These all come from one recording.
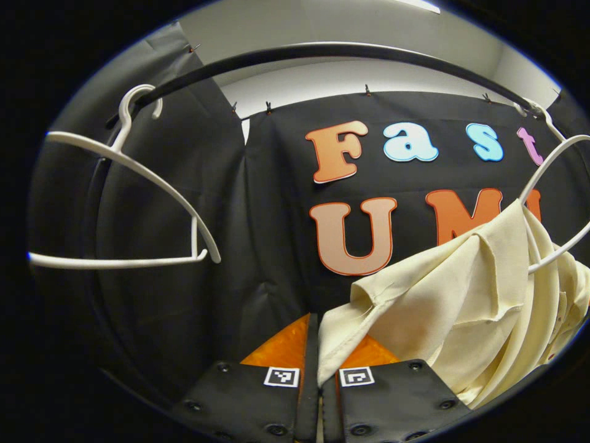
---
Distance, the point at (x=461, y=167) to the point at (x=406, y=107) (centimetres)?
40.5 centimetres
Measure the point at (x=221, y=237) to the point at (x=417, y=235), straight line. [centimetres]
65.7 centimetres
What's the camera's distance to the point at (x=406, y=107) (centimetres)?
64.0 centimetres
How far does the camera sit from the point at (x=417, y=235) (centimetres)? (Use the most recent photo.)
55.3 centimetres
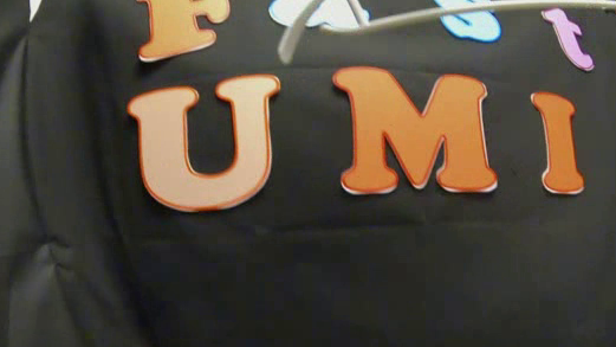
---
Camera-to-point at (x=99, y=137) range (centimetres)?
75.4 centimetres
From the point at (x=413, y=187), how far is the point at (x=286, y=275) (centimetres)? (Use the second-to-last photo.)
60.2 centimetres
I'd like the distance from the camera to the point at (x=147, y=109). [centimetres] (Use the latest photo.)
73.1 centimetres
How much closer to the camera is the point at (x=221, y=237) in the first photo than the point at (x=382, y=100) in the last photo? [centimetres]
10.8 centimetres
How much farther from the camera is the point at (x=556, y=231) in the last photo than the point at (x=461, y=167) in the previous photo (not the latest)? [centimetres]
21.2 centimetres
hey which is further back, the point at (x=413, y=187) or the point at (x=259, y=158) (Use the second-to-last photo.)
the point at (x=259, y=158)
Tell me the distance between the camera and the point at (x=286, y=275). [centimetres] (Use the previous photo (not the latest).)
74.9 centimetres
